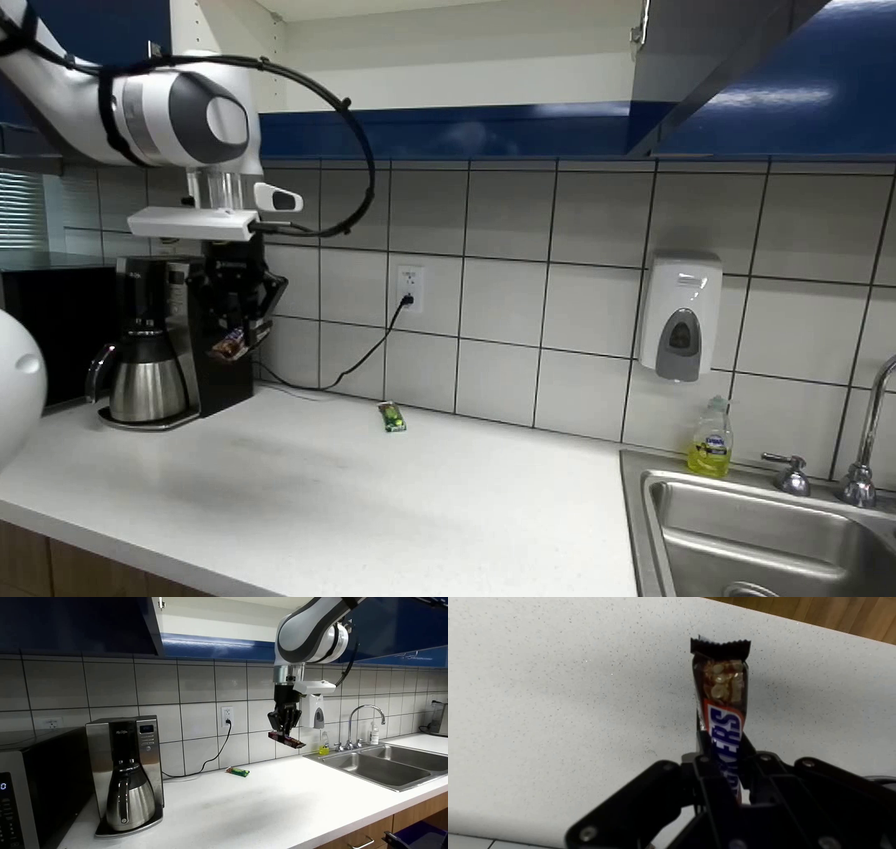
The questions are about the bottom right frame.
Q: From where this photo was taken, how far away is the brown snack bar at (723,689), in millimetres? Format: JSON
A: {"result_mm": 140}
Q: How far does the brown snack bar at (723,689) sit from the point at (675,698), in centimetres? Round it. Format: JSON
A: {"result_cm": 32}
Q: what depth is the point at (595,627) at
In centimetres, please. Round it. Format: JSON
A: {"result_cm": 41}
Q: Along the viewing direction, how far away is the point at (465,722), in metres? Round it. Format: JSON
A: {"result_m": 0.48}
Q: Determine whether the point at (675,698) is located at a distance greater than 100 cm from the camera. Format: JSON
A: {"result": false}
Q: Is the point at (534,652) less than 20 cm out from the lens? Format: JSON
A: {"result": false}
